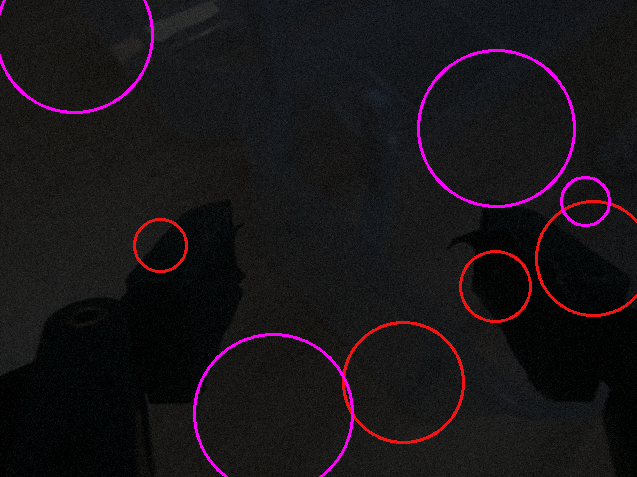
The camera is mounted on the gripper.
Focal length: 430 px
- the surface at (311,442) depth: 223 mm
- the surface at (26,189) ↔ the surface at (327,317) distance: 197 mm
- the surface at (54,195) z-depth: 264 mm
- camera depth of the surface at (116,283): 246 mm
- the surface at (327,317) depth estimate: 246 mm
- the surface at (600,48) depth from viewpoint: 429 mm
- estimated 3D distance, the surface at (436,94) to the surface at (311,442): 279 mm
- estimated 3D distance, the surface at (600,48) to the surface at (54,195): 504 mm
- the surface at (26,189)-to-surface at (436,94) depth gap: 90 mm
